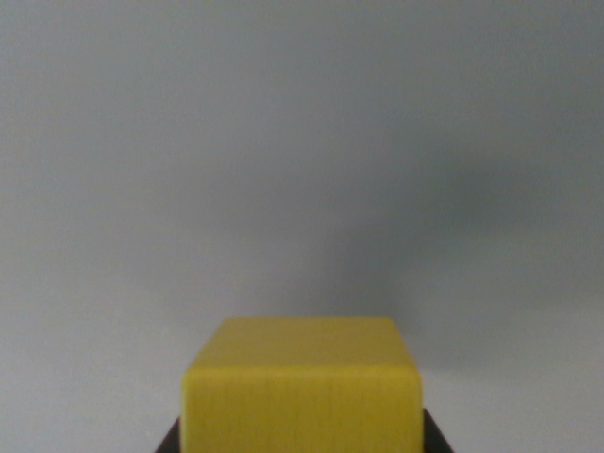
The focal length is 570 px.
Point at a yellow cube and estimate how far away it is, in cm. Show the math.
Location: (274, 384)
Edges: (182, 385), (420, 385)
Size in pixels = 420 − 182 = 238 px
Real size ≈ 4.1 cm
Depth = focal length × real size / size in pixels = 570 × 4.1 / 238 = 9.8 cm
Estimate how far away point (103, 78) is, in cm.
17.4
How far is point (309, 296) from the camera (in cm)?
17.9
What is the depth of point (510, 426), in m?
0.179
